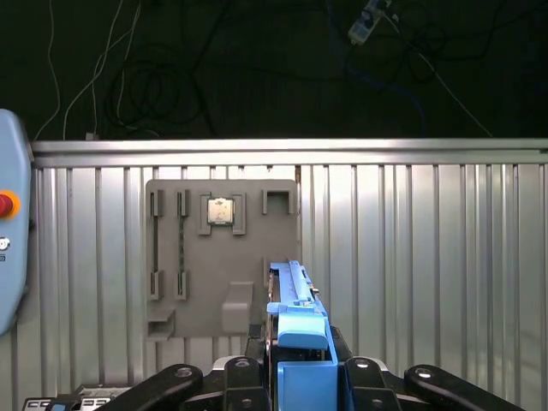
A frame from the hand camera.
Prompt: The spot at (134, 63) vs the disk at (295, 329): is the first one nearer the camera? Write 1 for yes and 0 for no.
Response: 0

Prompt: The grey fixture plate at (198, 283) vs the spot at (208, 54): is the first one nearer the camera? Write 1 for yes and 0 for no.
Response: 1

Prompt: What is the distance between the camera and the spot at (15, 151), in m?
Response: The spot at (15, 151) sits about 0.430 metres away.

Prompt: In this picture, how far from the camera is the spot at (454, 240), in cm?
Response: The depth is 48.8 centimetres.

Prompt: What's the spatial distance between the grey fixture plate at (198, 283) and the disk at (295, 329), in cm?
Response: Estimated: 36.3 centimetres.

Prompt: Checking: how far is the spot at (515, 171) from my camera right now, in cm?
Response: I'd estimate 49.3 centimetres.

